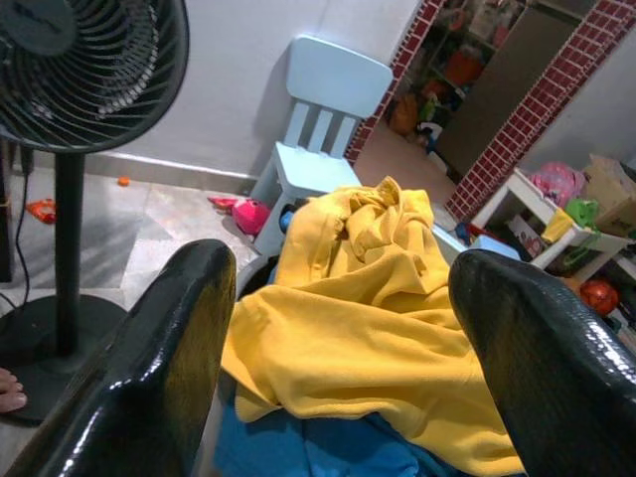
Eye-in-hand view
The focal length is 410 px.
what depth is the surface at [291, 193] at
No need to be exact.
~1224 millimetres
Tell me how far into the scene the surface at [334, 309] sits, measured from the camera. No need to be exact.
~307 millimetres
Between the surface at [597, 367] and the surface at [431, 355], which is at greater depth?
The surface at [431, 355]
What distance separates the surface at [155, 180] from the camera? No need to be exact.
~1368 millimetres
Estimate how far the surface at [597, 367] lies from the surface at [412, 395] in the physical scene. No need to be exact.
~250 millimetres
What depth would a depth sensor at the camera report for the surface at [412, 395]? No need to be exact.
~290 millimetres
